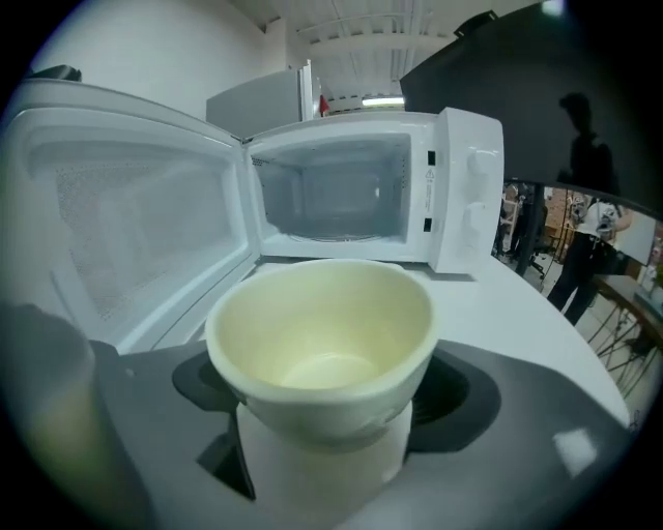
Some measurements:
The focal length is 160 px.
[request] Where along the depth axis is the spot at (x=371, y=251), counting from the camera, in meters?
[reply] 0.271 m
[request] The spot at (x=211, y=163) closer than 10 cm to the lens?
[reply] No
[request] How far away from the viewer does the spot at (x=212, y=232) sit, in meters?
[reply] 0.210 m
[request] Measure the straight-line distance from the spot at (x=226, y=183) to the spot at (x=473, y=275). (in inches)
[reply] 18.1 in
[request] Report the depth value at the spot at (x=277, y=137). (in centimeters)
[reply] 22.2 cm
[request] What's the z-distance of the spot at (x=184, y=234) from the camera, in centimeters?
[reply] 16.2 cm
